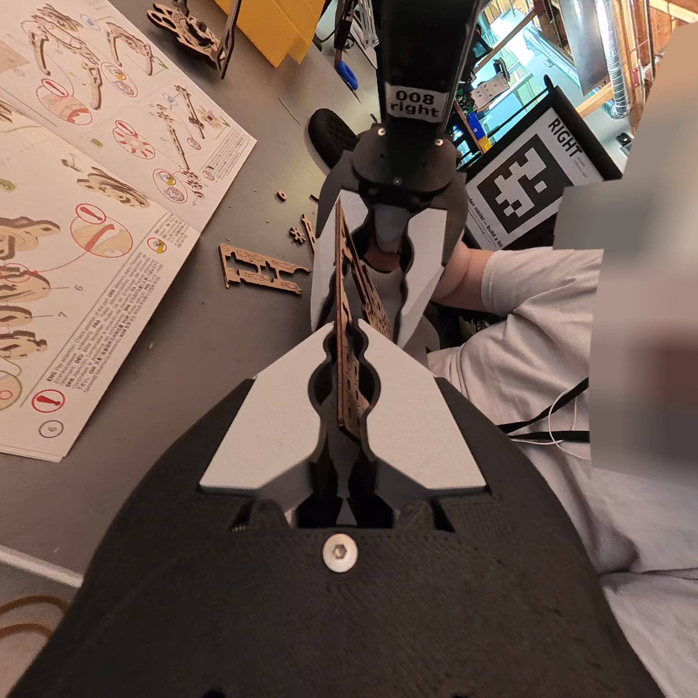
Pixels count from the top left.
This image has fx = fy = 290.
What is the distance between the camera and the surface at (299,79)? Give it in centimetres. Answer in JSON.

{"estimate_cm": 43.0}

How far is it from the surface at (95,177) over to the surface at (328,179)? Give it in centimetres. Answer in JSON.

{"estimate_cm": 13.1}

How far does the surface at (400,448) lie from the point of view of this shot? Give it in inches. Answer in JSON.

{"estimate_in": 2.9}

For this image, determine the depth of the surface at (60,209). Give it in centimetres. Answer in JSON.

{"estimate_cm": 12.8}

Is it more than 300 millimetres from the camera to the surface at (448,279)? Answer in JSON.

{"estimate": true}

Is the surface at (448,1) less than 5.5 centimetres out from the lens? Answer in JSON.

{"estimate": false}

